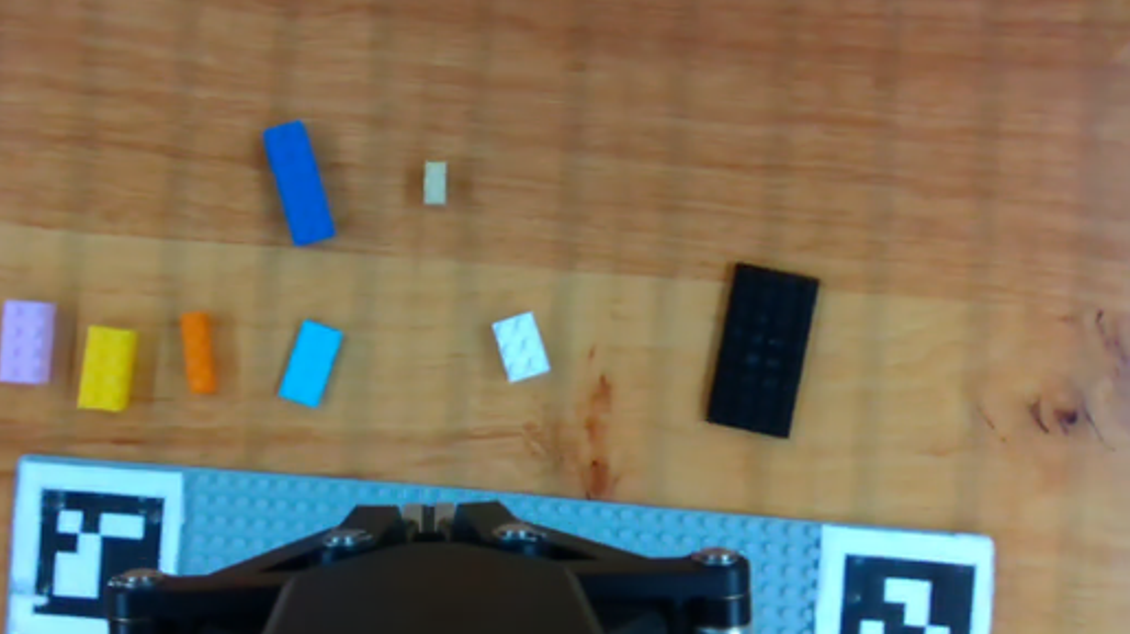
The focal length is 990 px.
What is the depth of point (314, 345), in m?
0.40
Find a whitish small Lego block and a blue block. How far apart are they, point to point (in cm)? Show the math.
Whitish small Lego block: pixel (518, 332), depth ≈ 38.9 cm
Blue block: pixel (284, 139), depth ≈ 39.3 cm
Gap in the image plane ≈ 12.0 cm
Depth gap = 39.3 - 38.9 = 0.4 cm
Total distance = √(gap in the image plane² + depth gap²) = √(12.0² + 0.4²) = 12.0 cm
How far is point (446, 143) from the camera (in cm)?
40.0
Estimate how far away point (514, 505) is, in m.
0.39
